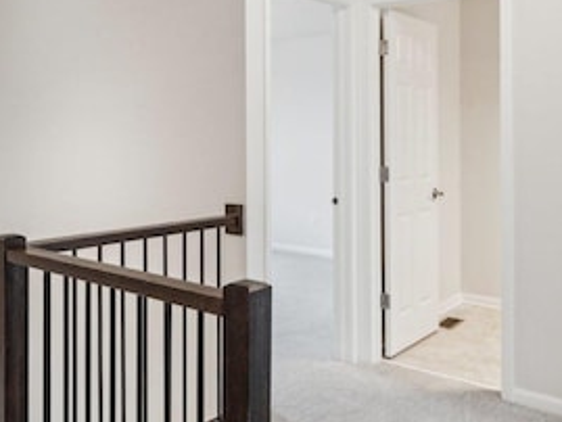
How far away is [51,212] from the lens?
379cm

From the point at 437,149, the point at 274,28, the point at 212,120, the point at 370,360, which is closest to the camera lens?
the point at 212,120

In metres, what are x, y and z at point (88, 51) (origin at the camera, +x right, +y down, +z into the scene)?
(-1.14, -0.95, 3.41)

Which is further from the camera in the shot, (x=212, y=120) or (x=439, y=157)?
(x=439, y=157)

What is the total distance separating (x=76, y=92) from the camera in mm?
3506

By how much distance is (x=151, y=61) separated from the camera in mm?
3074

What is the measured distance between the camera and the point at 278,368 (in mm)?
3462

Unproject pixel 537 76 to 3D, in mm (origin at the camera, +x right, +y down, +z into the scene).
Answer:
(1203, -649, 2857)

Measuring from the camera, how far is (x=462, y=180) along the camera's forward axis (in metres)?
4.77

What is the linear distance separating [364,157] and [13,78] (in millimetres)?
2411

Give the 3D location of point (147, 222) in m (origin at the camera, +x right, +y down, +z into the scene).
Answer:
(-0.73, 0.05, 3.22)

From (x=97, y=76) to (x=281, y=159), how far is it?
13.9 ft

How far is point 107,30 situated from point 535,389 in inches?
113

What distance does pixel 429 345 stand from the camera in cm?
390

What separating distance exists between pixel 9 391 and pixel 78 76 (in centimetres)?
224

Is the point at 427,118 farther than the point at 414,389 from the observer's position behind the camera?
Yes

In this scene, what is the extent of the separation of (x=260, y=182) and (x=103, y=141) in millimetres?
1132

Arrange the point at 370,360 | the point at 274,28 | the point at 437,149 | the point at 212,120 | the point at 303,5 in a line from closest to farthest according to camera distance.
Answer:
the point at 212,120
the point at 370,360
the point at 437,149
the point at 303,5
the point at 274,28

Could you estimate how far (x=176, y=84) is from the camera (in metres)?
2.96

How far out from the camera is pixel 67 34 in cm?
352

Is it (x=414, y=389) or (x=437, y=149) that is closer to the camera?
(x=414, y=389)

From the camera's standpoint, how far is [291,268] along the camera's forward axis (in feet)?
21.4

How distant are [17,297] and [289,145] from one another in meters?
5.82
